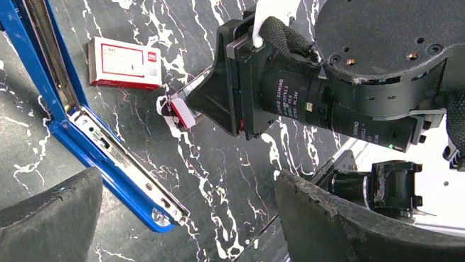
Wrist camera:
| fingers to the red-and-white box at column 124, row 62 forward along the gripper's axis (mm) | 150 |
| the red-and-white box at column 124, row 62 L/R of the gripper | left |
